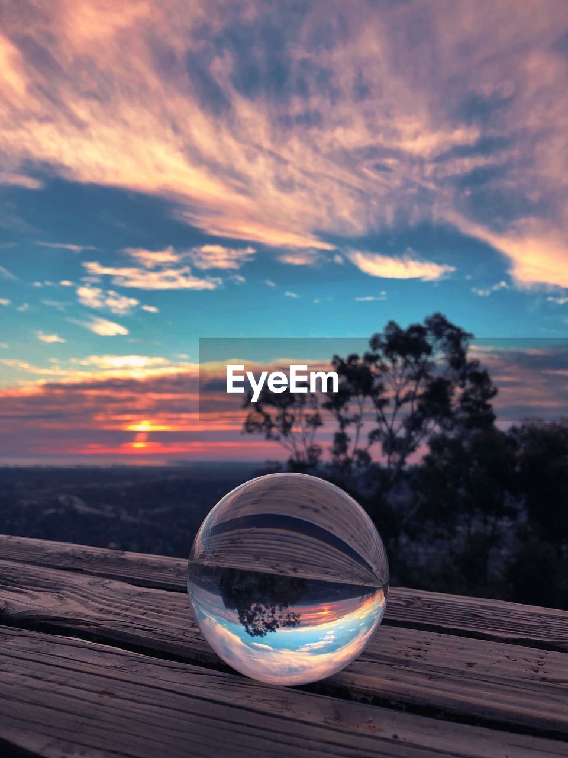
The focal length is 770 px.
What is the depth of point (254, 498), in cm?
30.2
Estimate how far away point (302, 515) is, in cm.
29.9
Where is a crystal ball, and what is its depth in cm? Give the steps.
Location: (287, 578)
Endpoints: (284, 474), (291, 683)
Span in pixels = sqrt((291 - 284)**2 + (683 - 474)**2) = 209 px
True span ~ 8.0 cm
Distance = focal length * true span / span in pixels = 770 * 8.0 / 209 = 29.5 cm
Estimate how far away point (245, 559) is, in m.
0.296
